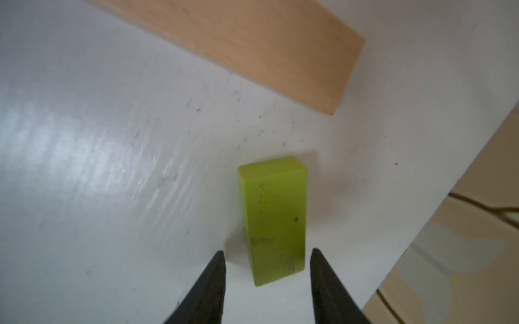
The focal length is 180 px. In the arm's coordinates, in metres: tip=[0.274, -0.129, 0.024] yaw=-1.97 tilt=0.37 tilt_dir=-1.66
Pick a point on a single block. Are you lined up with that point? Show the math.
Single block: at (273, 219)
Spot straight below the gripper: (263, 263)
Offset right in the picture: about 0.003 m
Offset up in the picture: about 0.028 m
Picture right, in the arm's axes = (cos(yaw), sin(yaw)) = (cos(-1.97), sin(-1.97)) = (-0.389, -0.921)
Picture up, in the arm's axes = (-sin(yaw), cos(yaw)) = (0.921, -0.389)
Move = offset right * picture right + offset up * picture up = 0.003 * (-0.389, -0.921) + 0.028 * (0.921, -0.389) = (0.025, -0.014) m
Target = tip + move = (0.274, -0.129) + (0.025, -0.014) = (0.299, -0.143) m
Length of the move = sqrt(0.025^2 + (-0.014)^2) = 0.029 m
Lined up (within 0.02 m)? 0.029 >= 0.02, so no
